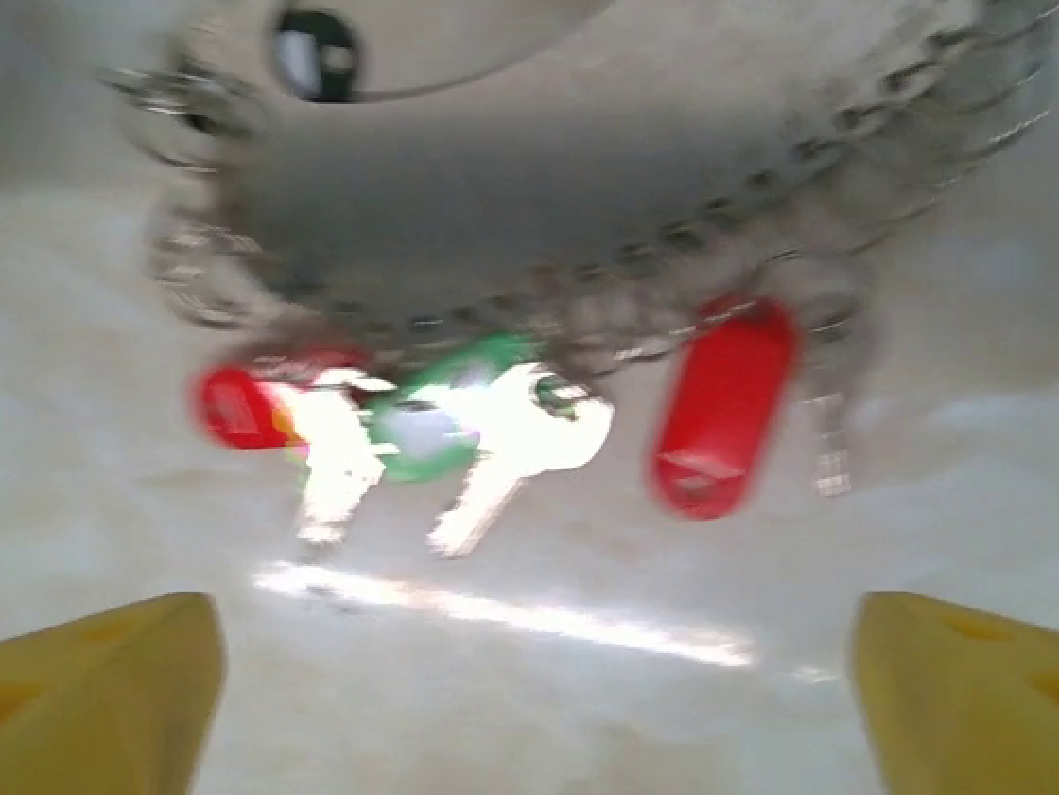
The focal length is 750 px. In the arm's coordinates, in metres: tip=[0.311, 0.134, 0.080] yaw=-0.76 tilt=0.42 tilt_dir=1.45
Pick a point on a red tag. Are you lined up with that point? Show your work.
Red tag: at (736, 368)
Going straight down, the gripper lands at: (620, 473)
Error right in the image ≈ 0.023 m
Error up in the image ≈ 0.025 m
Image right, in the arm's axes = (cos(yaw), sin(yaw)) = (cos(-0.76), sin(-0.76)) = (0.725, -0.689)
Image up, in the arm's axes = (-sin(yaw), cos(yaw)) = (0.689, 0.725)
Move = error right * image right + error up * image up = 0.023 * (0.725, -0.689) + 0.025 * (0.689, 0.725) = (0.034, 0.002) m
Target = tip + move = (0.311, 0.134) + (0.034, 0.002) = (0.345, 0.136) m
Distance to move = sqrt(0.034^2 + 0.002^2) = 0.034 m
Lined up (within 0.02 m)? 0.034 >= 0.02, so no
